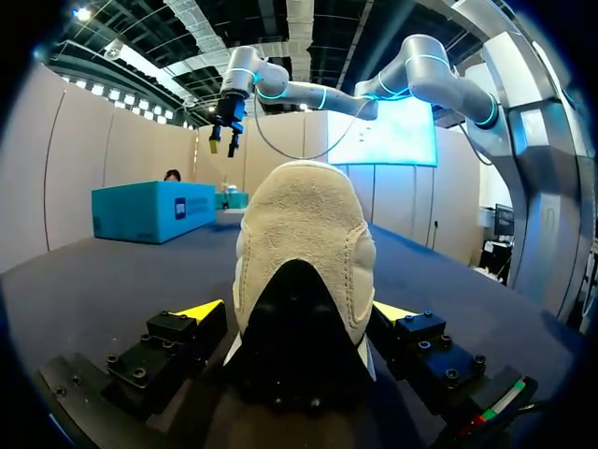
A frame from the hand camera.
Query: What's the depth to pixel (333,128)? Give it in feet. Leave out the unit.
Result: 6
Query: Now find how far pixel (411,236) is from pixel (177,104). Give it in feet. Leave out the unit.
Result: 23
Query: Identify the one closer to the camera: pixel (206,152) or pixel (287,121).
Result: pixel (287,121)
Query: Where along the depth axis is pixel (351,150), counting from the camera? Give it in feet. Leave out the unit.
Result: 6
Query: Find the depth of pixel (411,236). Give it in feet. Leave out the unit.
Result: 7
Query: I'm trying to figure out if pixel (177,104) or pixel (415,229) is closer to the camera. Which?
Result: pixel (415,229)
